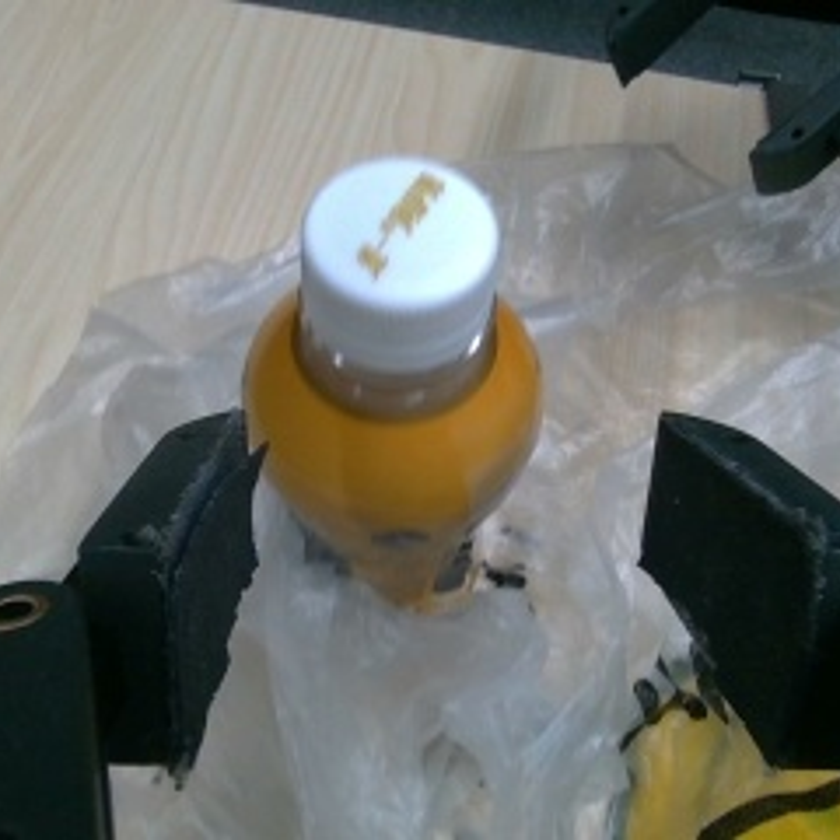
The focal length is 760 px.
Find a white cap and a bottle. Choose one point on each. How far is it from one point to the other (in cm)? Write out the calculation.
White cap: at (397, 225), depth ≈ 11.1 cm
Bottle: at (393, 362), depth ≈ 11.7 cm
Offset across the image ≈ 1.9 cm
Depth offset = 11.7 − 11.1 = 0.6 cm
Straight-line distance = √(offset across the image² + depth offset²) = √(1.9² + 0.6²) = 2.0 cm
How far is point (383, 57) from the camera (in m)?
0.382
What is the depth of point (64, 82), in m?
0.372
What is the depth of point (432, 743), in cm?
18.0
